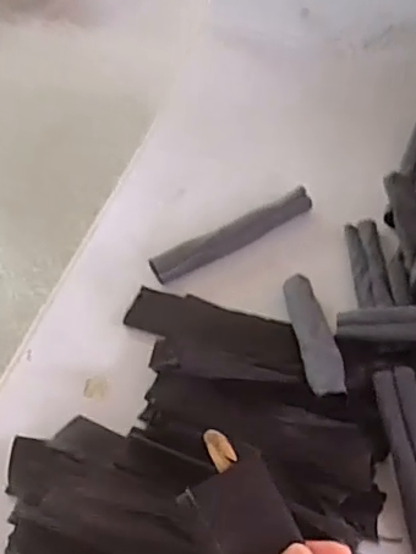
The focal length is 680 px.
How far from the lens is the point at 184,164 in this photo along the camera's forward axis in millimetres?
821

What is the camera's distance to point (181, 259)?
0.731m

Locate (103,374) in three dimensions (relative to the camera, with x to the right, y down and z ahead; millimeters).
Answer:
(-100, 94, 650)

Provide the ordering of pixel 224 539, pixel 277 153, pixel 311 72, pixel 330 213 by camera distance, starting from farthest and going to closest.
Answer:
pixel 311 72, pixel 277 153, pixel 330 213, pixel 224 539

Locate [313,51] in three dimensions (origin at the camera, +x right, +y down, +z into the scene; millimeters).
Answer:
(137, -284, 942)

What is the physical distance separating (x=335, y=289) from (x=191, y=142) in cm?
26.9

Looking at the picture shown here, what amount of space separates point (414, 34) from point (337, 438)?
0.582 metres

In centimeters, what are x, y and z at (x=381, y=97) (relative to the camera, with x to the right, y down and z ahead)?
(22.7, -23.0, 94.8)

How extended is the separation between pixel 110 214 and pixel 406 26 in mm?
456

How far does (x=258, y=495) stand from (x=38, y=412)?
0.997 ft

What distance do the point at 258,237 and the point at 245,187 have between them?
87mm

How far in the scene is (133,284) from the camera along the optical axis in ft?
2.352

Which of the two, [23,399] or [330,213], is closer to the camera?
[23,399]

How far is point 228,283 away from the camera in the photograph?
0.713 meters

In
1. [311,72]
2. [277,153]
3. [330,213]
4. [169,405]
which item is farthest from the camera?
[311,72]

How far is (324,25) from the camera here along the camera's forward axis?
0.932 m

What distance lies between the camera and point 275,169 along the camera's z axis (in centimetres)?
83.2

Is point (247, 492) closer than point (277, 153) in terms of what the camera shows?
Yes

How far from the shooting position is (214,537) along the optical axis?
36.1 centimetres

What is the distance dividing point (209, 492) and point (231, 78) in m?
0.689

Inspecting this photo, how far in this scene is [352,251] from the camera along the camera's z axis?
2.365ft

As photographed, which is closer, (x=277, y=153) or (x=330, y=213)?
(x=330, y=213)

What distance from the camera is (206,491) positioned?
1.214ft
